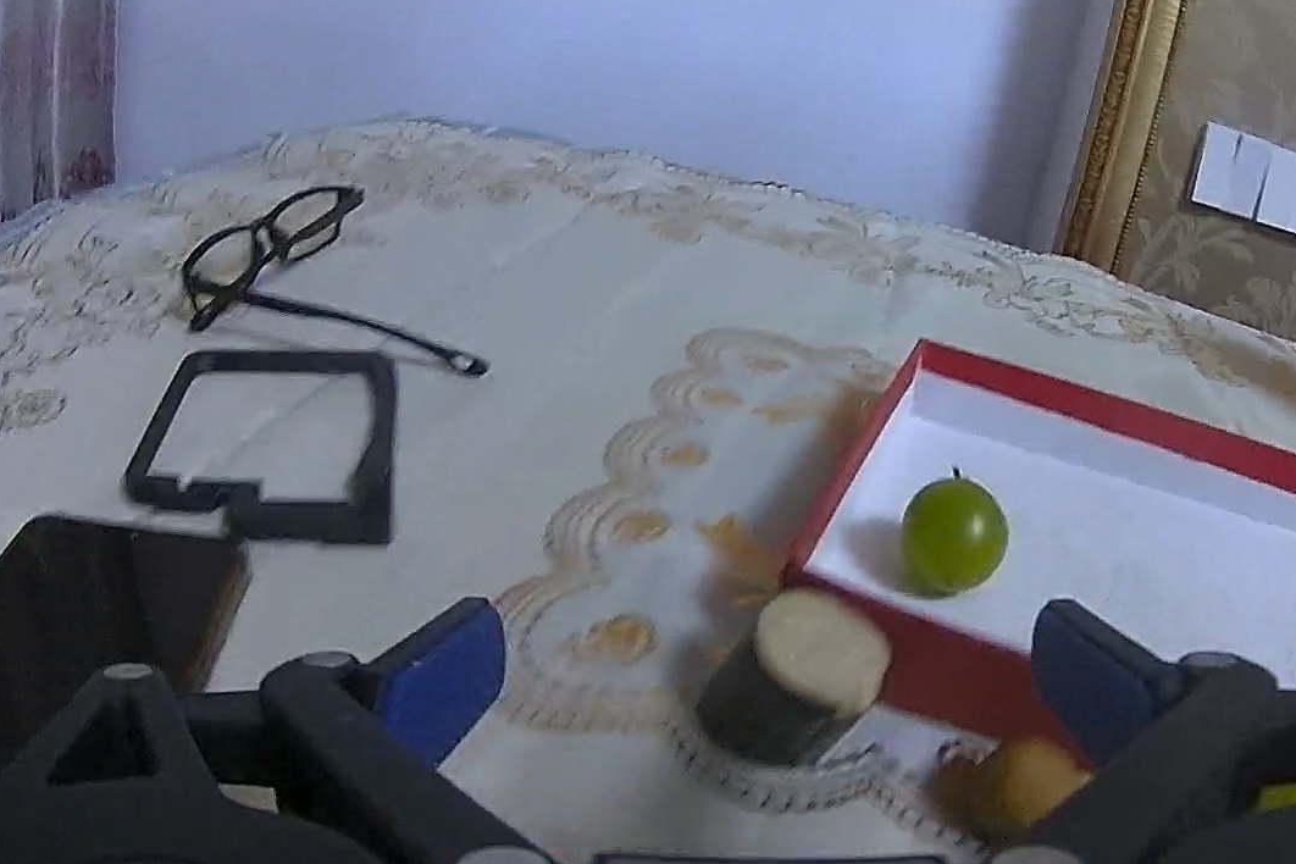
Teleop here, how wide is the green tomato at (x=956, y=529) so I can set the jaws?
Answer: 34 millimeters, roughly.
